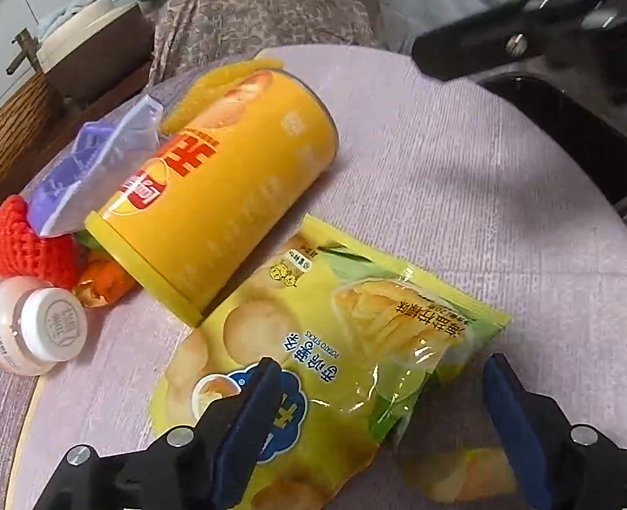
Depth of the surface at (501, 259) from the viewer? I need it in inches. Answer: 5.4 inches or so.
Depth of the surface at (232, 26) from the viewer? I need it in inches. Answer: 27.8 inches or so.
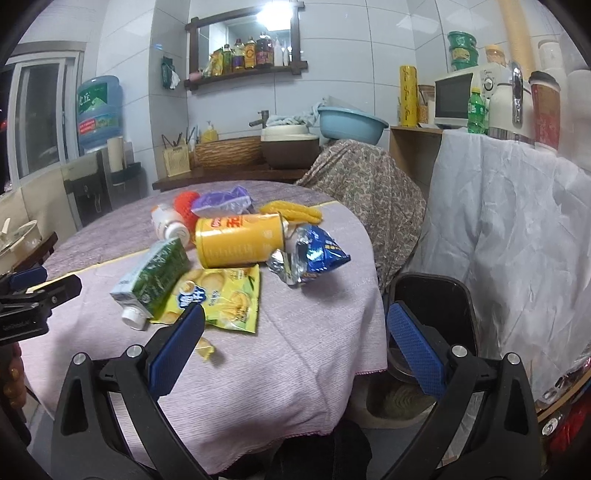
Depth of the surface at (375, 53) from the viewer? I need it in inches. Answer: 38.2 inches or so.
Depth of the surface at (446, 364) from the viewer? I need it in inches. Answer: 2.3 inches or so.
